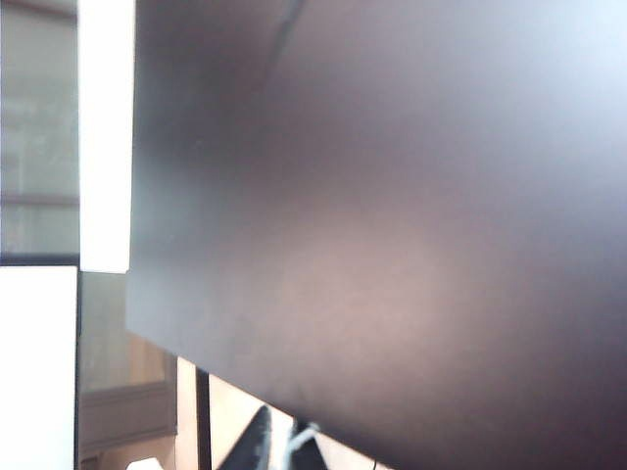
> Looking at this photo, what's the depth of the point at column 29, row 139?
Looks like 76.2 in.
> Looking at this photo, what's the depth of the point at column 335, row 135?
Looks like 4.4 in.
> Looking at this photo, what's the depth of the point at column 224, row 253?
Looks like 6.4 in.
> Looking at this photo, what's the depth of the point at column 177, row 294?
Looks like 7.9 in.
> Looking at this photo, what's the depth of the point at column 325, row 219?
Looks like 4.6 in.
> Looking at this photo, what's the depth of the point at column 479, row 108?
Looks like 3.1 in.
